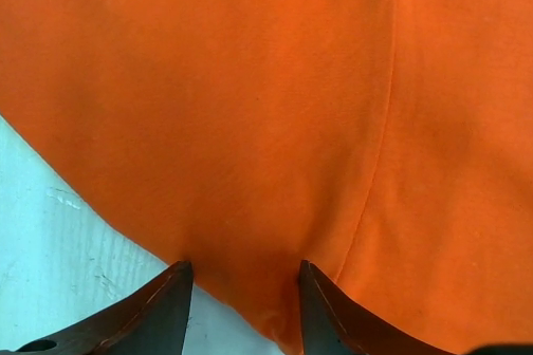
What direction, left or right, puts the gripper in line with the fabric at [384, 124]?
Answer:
right
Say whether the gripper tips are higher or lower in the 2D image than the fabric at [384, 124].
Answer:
lower
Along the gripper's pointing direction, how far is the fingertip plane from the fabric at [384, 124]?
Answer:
1.6 in
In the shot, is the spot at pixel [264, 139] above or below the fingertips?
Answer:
above
